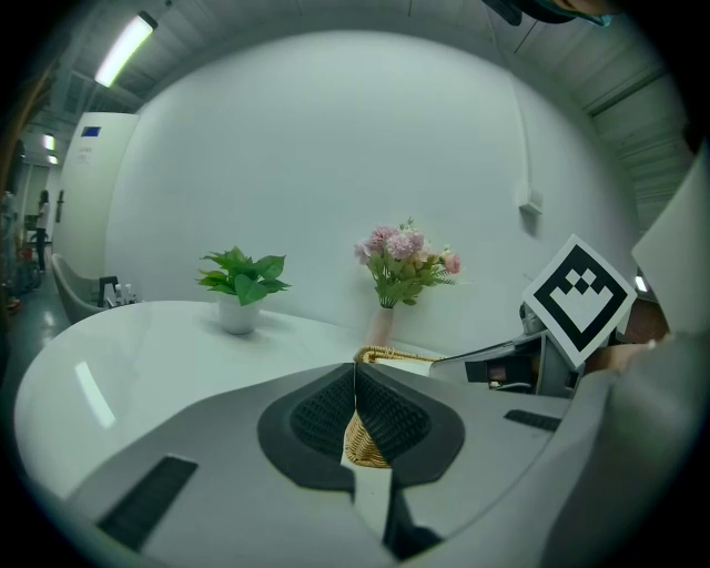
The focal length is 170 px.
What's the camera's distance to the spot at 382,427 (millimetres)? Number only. 71
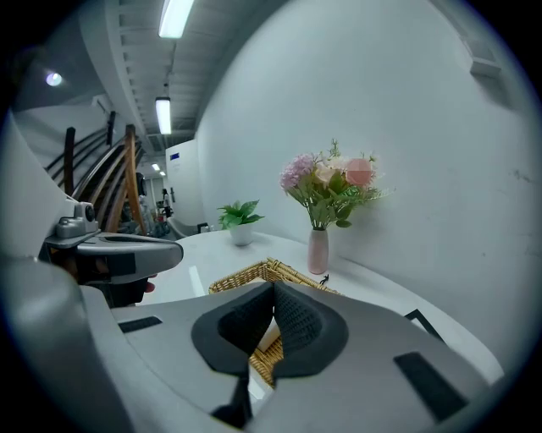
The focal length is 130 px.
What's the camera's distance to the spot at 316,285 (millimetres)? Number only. 187
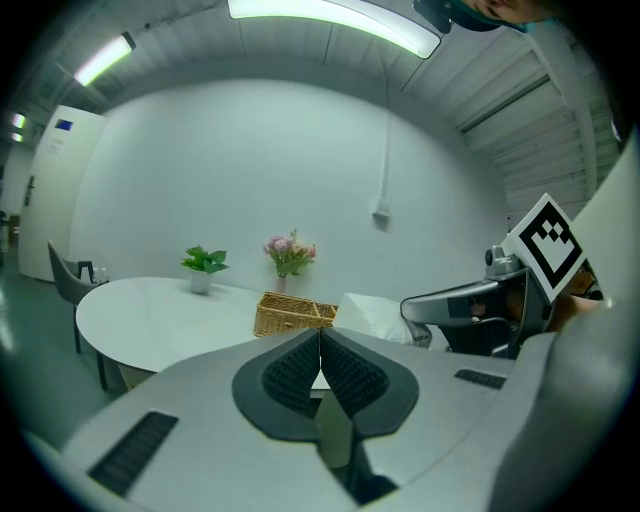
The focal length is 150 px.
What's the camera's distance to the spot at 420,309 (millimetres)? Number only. 142
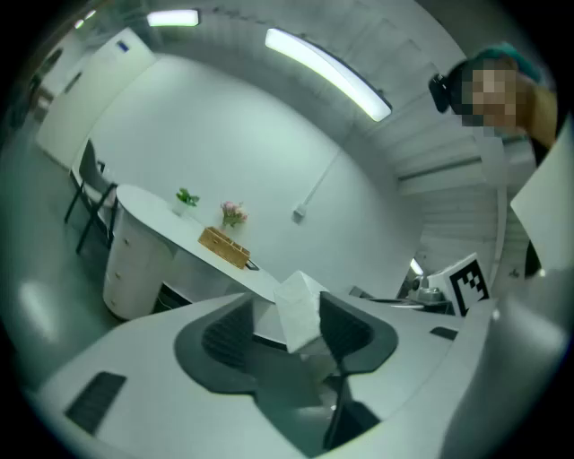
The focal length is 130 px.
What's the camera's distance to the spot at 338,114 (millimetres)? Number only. 1318
